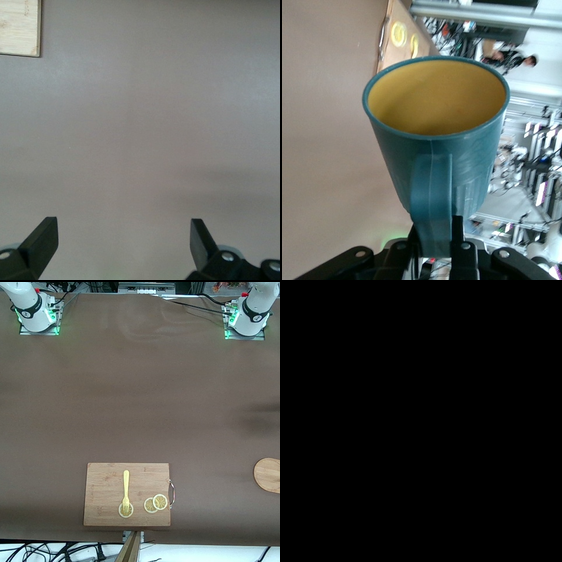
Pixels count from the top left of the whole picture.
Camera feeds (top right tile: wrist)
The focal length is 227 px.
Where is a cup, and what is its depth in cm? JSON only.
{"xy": [439, 137], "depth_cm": 9.9}
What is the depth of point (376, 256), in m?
0.12
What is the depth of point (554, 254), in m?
1.22
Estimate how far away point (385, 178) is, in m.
0.78
